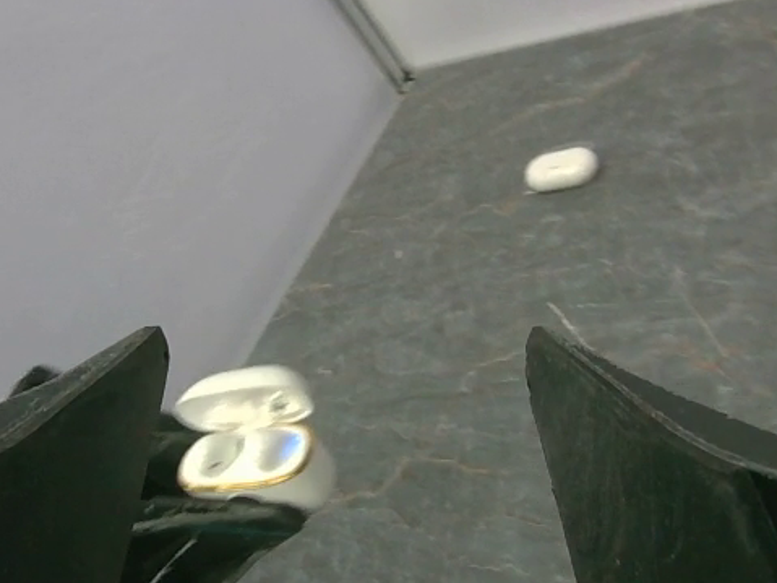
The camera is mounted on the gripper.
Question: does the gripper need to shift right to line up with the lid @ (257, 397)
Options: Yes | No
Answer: No

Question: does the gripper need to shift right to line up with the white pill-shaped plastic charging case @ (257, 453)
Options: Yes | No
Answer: No

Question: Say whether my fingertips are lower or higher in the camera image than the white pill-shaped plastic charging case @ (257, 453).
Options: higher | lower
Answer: higher

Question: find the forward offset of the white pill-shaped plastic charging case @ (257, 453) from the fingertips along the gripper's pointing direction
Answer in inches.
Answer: 0.3 inches

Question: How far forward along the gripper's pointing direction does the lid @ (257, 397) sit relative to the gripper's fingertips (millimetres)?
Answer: 26 millimetres

